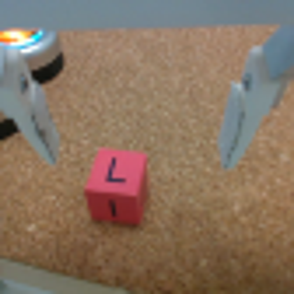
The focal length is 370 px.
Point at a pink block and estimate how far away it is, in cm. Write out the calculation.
Location: (117, 187)
Endpoints: (112, 218), (120, 152)
Apparent size = √((120 − 112)² + (218 − 152)²) = 66 px
True size ≈ 4.4 cm
Depth = focal length × true size / apparent size = 370 × 4.4 / 66 = 24.7 cm
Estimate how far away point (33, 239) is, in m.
0.246
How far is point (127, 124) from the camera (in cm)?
31.4
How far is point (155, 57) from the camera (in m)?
0.373
